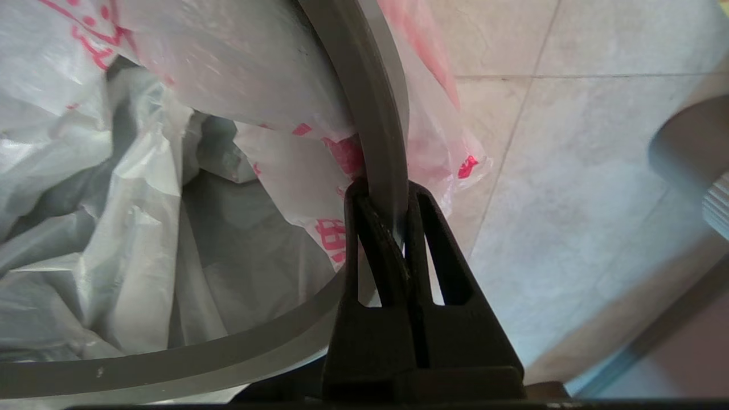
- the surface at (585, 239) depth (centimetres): 63
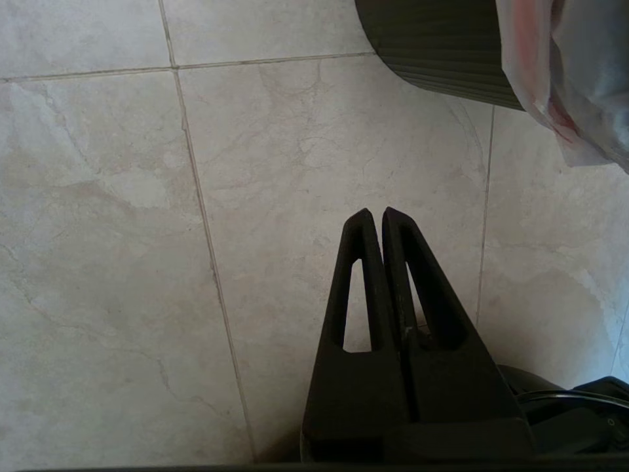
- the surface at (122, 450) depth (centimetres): 44
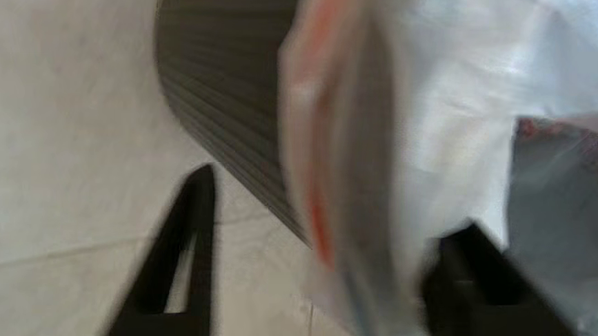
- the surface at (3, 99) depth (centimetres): 29
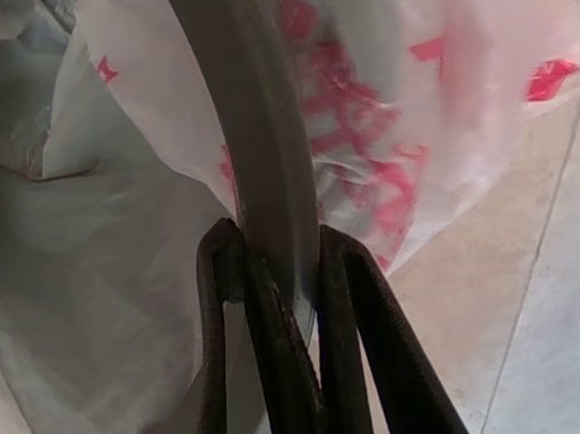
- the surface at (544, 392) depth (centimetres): 66
